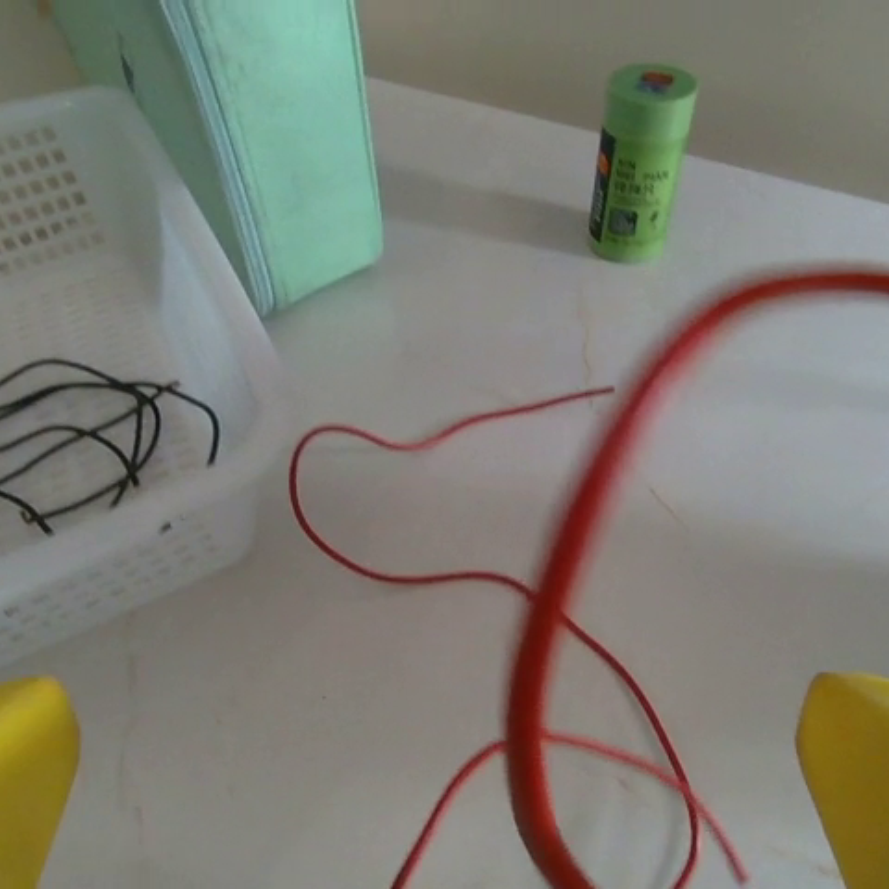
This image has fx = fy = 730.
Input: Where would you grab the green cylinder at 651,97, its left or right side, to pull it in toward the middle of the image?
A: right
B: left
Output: B
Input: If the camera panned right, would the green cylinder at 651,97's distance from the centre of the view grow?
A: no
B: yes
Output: A
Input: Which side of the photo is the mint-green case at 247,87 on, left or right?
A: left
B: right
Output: A
